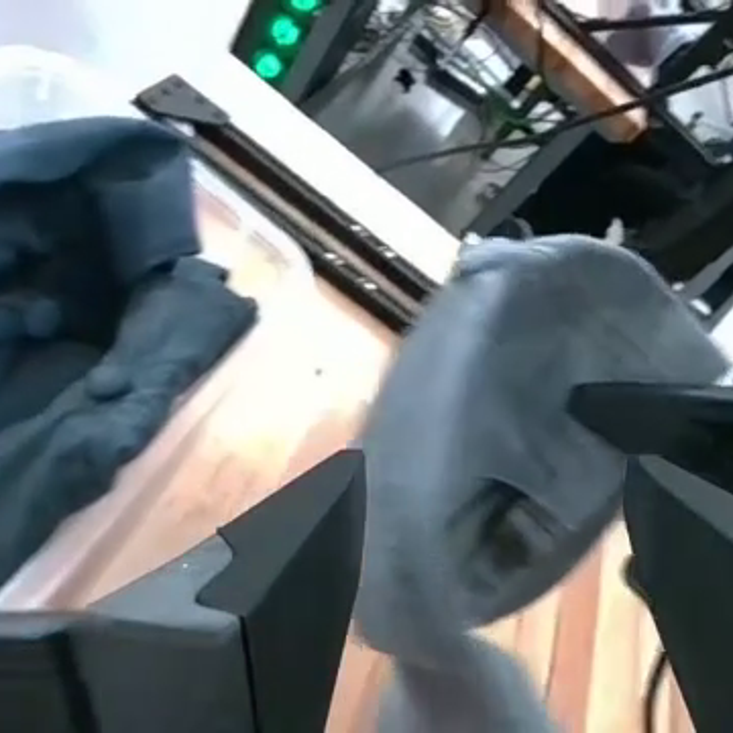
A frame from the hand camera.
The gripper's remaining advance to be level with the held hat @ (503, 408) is one hundred twenty-three millimetres.
